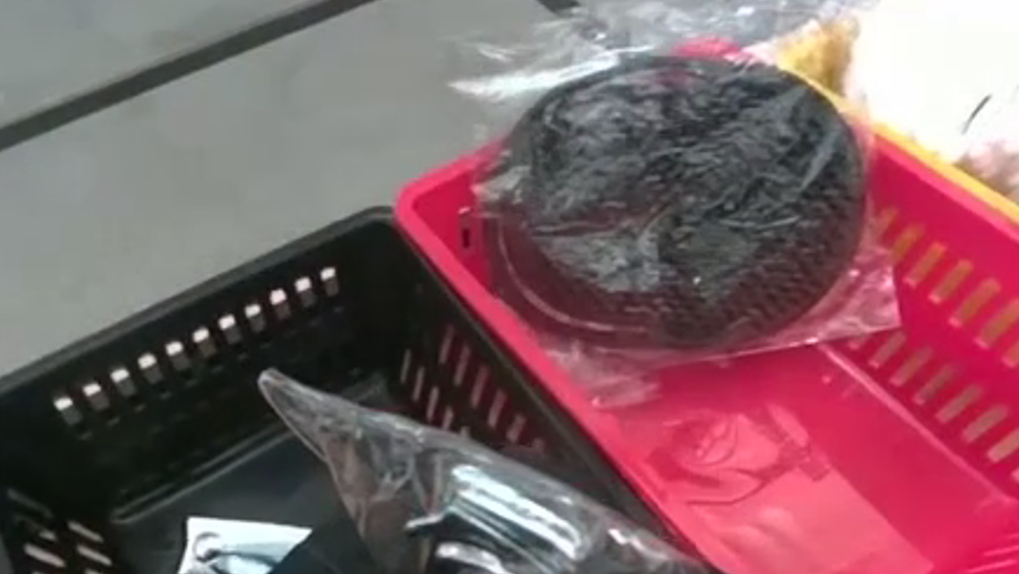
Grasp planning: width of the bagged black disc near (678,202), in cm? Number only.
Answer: 9.6
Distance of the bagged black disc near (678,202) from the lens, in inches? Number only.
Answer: 7.2
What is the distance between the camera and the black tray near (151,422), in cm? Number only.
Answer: 19.0
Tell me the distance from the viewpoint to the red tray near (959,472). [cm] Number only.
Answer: 19.5
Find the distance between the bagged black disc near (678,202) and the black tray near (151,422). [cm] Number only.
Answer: 14.1
